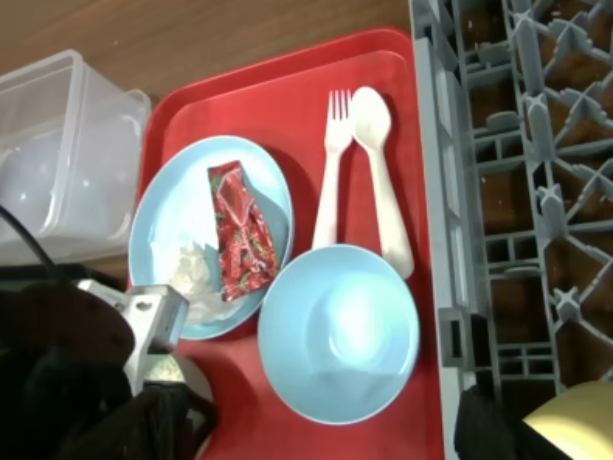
* **pixel (578,190) depth value:** 32 centimeters
* **true distance pixel (371,226) to pixel (22,384):** 27 centimeters
* **pixel (371,226) camera depth:** 40 centimeters
* **depth of pixel (25,140):** 66 centimeters
* **more distant of pixel (115,254) / pixel (22,384):** pixel (115,254)
* **camera range to pixel (253,296):** 42 centimeters
* **depth reading for pixel (129,31):** 62 centimeters
